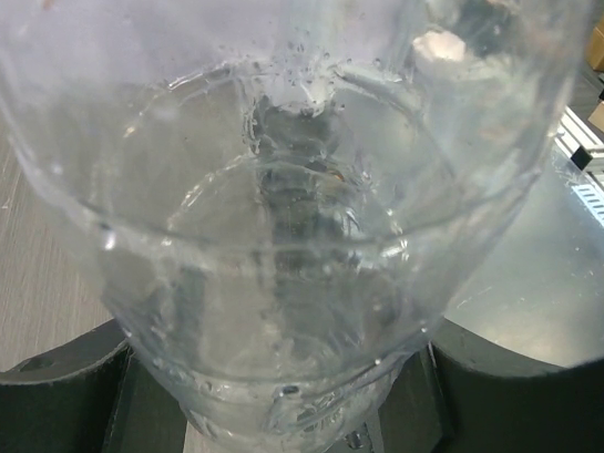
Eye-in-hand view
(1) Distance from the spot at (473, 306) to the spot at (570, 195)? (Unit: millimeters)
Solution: ~281 millimeters
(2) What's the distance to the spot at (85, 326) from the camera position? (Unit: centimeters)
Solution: ~41.7 centimeters
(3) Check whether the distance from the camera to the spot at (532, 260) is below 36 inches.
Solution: Yes
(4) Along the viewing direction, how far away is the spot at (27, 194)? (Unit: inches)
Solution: ~20.2 inches
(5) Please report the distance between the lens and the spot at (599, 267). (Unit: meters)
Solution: ~0.551 meters
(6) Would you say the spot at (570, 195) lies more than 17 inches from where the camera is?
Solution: Yes
